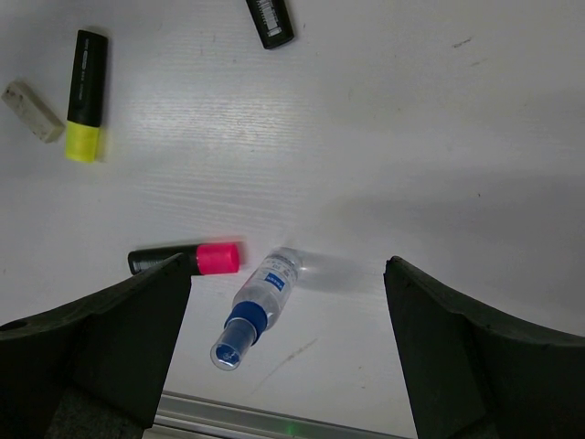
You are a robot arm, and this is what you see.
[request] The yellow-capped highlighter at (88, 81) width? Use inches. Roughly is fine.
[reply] A gripper closing on the yellow-capped highlighter at (88, 81) needs an opening of about 1 in.
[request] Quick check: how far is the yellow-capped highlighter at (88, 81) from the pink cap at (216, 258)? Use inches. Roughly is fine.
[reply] The pink cap at (216, 258) lies at a distance from the yellow-capped highlighter at (88, 81) of about 7 in.
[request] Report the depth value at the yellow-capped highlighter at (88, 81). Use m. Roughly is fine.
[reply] The distance between the lens and the yellow-capped highlighter at (88, 81) is 0.29 m.
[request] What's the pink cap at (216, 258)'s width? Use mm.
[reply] For the pink cap at (216, 258), the width is 35 mm.
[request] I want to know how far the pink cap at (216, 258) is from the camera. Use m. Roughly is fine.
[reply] Looking through the camera, the pink cap at (216, 258) is about 0.30 m away.
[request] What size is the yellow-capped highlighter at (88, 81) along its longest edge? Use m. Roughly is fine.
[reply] The estimate for the length of the yellow-capped highlighter at (88, 81) is 0.10 m.
